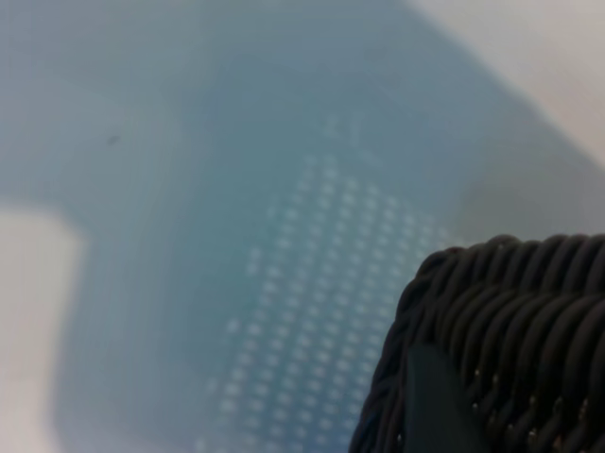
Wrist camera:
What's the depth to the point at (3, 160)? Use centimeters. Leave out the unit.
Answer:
13.7
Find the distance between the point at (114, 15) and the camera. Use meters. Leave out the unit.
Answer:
0.144
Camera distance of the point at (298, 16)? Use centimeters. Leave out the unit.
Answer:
16.7
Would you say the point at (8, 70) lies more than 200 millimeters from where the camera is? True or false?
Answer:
False
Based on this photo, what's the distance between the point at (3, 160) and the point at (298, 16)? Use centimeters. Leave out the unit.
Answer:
10.1
